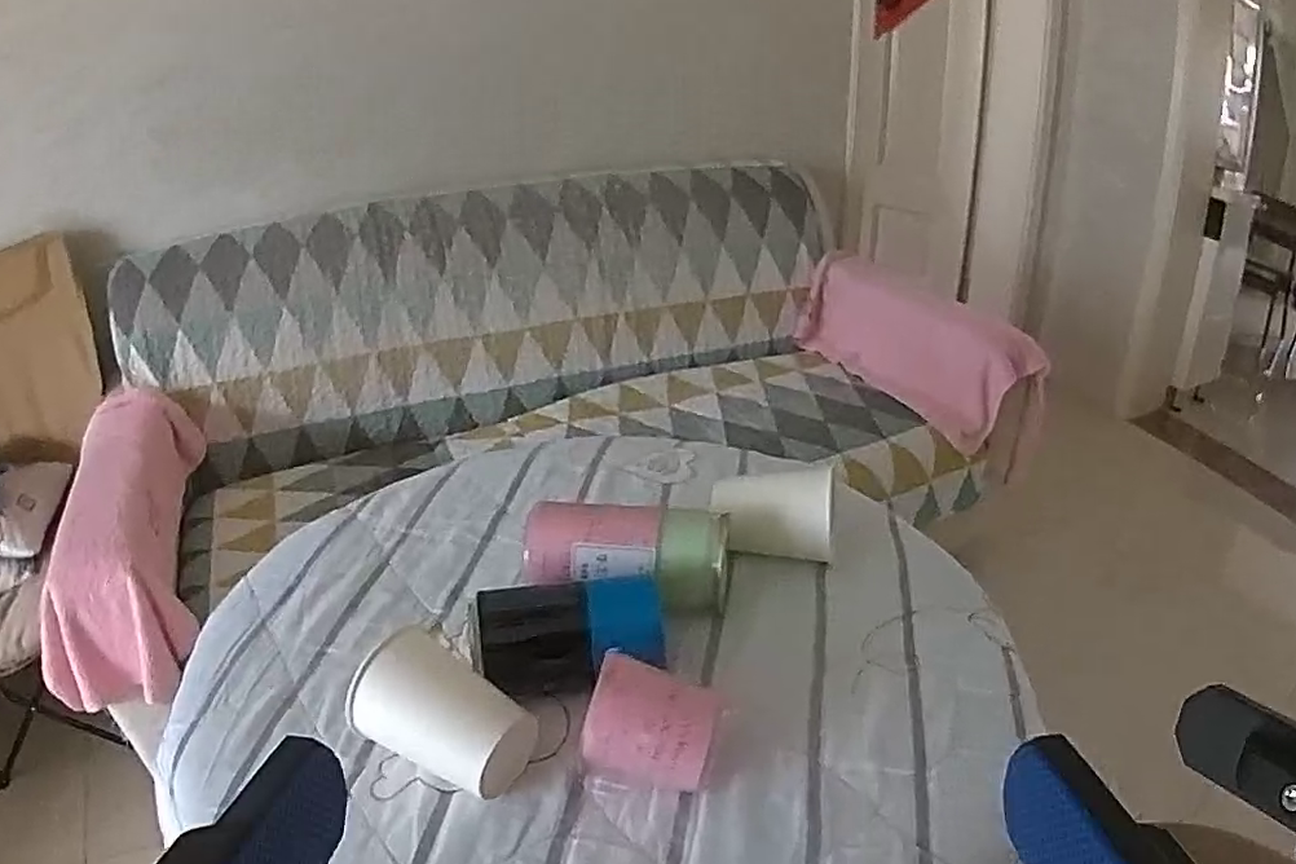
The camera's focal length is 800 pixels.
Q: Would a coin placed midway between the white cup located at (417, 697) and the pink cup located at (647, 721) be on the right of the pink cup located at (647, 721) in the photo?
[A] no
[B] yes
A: A
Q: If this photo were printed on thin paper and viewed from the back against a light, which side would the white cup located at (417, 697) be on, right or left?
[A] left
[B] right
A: B
